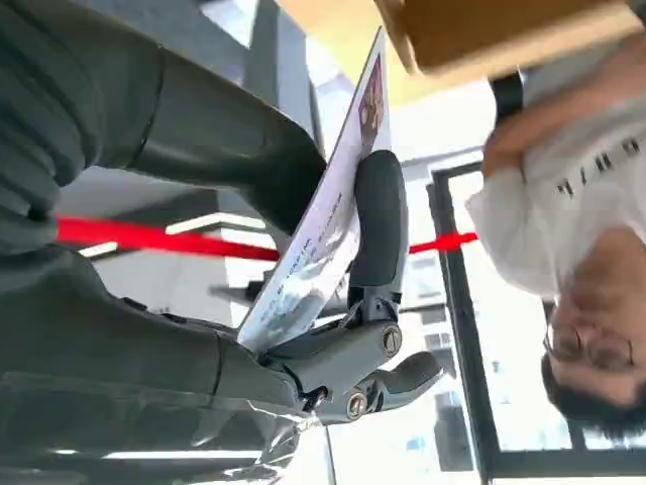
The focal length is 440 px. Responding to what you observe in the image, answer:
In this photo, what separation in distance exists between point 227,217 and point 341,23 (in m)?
2.77

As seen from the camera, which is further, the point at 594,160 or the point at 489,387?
the point at 489,387

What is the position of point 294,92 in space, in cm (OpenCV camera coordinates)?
(-8.6, -46.1, 135.5)

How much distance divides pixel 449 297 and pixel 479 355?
0.46 metres

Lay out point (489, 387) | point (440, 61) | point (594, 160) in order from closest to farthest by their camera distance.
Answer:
point (440, 61) → point (594, 160) → point (489, 387)

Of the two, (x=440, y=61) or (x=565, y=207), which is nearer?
(x=440, y=61)

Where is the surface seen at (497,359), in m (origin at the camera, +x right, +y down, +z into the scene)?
(1.251, 0.838, 3.030)

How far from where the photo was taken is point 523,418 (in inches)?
113.84

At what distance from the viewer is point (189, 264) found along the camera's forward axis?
306.8cm

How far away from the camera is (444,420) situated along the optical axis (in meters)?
3.21

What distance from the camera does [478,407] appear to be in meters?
3.00

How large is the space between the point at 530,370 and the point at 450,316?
0.66 metres

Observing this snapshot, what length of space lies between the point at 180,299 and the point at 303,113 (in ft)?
6.67

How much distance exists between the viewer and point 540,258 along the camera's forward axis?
78.0 centimetres

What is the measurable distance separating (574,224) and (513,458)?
108.06 inches

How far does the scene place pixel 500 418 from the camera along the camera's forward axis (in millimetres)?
2950

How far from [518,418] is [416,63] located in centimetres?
325.3

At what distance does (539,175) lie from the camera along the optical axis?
782 mm

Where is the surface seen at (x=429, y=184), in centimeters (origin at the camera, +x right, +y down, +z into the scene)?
(83.5, -45.4, 336.3)

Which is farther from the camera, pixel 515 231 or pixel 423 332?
pixel 423 332

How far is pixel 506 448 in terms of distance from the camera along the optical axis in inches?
114.07

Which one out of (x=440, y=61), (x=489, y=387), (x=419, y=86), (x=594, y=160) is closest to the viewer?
(x=440, y=61)

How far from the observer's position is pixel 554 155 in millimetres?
763
